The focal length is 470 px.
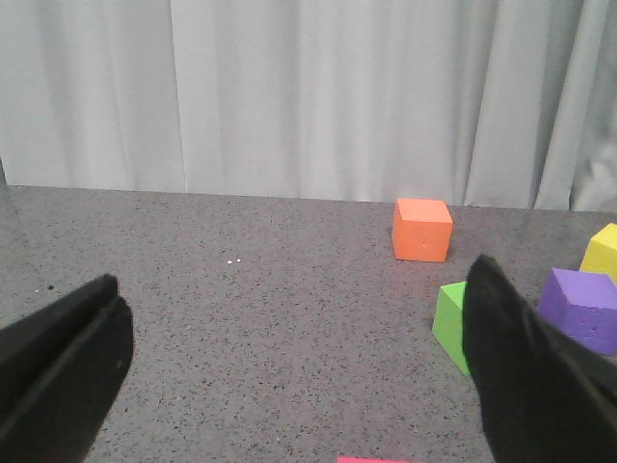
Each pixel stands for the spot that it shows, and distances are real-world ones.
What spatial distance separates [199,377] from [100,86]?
46.4cm

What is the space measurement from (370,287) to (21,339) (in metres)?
0.512

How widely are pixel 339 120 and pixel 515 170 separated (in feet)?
0.902

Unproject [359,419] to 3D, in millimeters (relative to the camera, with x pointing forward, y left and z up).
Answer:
(406, -42, -178)

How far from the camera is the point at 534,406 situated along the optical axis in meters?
0.079

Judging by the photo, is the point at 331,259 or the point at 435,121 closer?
the point at 331,259

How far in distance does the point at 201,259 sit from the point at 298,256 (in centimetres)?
12.5

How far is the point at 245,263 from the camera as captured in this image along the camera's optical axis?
59.8 centimetres

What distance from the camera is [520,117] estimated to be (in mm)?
672

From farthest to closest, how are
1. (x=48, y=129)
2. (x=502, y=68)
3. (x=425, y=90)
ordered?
(x=48, y=129)
(x=425, y=90)
(x=502, y=68)

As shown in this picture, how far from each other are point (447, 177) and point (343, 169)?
0.531 feet

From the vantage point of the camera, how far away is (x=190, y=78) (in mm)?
678

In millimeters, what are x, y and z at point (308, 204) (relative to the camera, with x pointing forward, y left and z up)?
(742, 1, 8)

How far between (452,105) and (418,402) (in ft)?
1.409

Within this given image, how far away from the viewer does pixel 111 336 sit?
0.288 ft

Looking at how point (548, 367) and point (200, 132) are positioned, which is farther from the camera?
point (200, 132)

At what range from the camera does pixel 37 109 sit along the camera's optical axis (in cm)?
71.1

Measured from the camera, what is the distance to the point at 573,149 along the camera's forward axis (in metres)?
0.696

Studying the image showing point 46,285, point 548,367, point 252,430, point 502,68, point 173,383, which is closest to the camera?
point 548,367

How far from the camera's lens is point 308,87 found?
686 mm

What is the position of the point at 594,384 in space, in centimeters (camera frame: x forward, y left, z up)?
(6.8, -4.1, -2.5)

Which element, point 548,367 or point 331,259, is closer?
point 548,367

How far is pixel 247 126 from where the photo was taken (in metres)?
0.710
